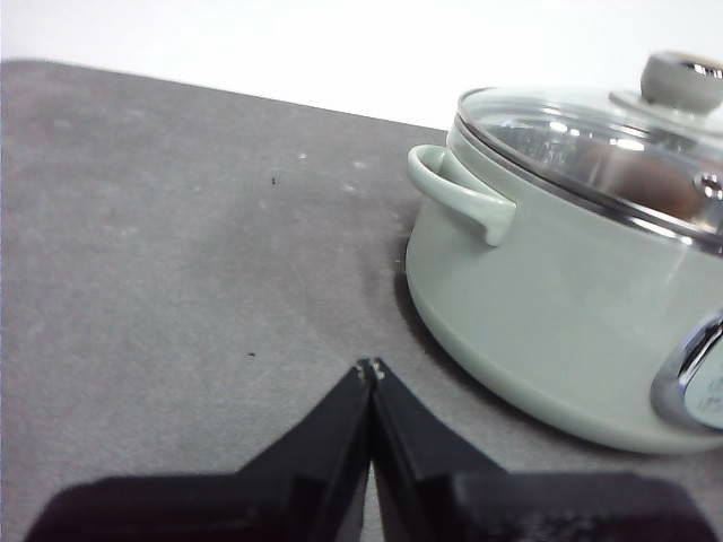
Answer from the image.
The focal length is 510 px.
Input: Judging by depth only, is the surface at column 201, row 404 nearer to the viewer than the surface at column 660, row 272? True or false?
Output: False
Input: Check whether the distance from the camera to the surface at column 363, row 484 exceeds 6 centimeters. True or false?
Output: True
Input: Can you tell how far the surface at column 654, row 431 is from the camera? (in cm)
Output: 25.9
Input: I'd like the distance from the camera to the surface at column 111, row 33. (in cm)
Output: 67.4
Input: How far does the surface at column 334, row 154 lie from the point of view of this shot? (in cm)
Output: 60.5
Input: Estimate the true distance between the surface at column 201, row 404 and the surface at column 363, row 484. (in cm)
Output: 17.1
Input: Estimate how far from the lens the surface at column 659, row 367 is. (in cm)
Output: 23.8
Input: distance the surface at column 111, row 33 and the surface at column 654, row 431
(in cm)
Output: 74.7
